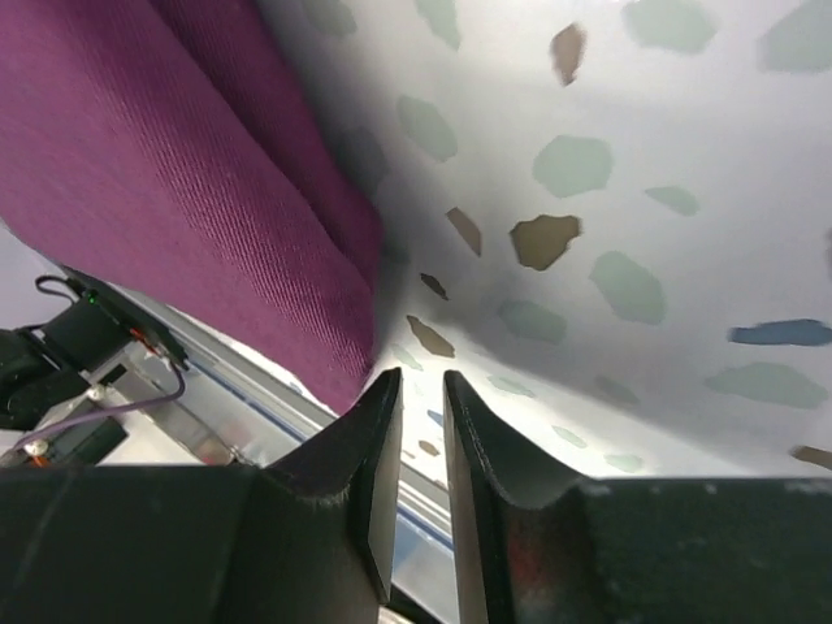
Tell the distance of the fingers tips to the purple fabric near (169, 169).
approx 8.8 centimetres
